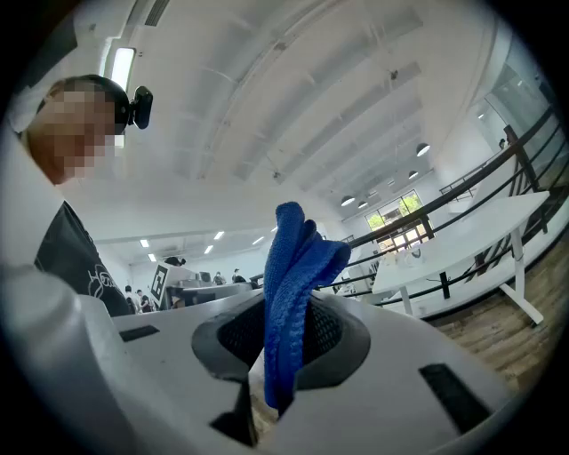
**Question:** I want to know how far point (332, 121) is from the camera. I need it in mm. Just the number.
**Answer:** 3101

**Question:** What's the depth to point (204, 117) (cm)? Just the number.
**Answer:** 184.7

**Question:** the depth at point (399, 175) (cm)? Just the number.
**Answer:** 543.6

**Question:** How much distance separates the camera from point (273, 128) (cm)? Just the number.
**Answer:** 276.4

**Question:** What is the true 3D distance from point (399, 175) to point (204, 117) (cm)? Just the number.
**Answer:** 824.4

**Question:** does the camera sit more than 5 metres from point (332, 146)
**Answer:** No

